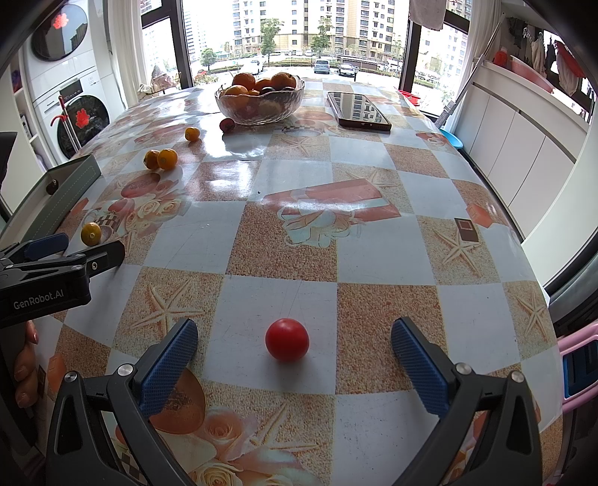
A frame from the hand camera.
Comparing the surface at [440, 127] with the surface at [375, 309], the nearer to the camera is the surface at [375, 309].
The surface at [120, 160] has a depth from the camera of 242 millimeters.
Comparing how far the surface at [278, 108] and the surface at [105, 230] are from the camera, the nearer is the surface at [105, 230].
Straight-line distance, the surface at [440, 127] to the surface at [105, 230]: 1885 millimeters.
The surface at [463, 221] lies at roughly 158 millimeters from the camera.
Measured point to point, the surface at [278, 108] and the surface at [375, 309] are 255 millimeters apart.
